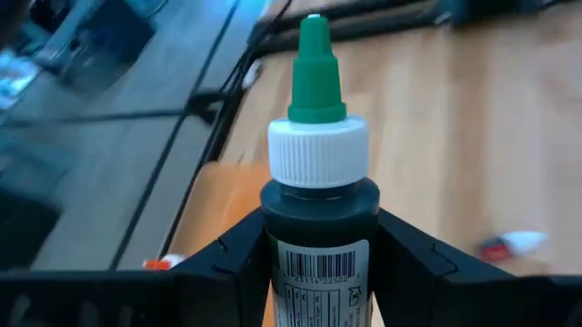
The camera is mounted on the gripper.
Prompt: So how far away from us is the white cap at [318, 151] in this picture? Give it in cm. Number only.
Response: 6.9

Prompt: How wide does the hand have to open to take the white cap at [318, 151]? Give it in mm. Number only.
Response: 15

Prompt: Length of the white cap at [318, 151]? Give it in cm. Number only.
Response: 2.5

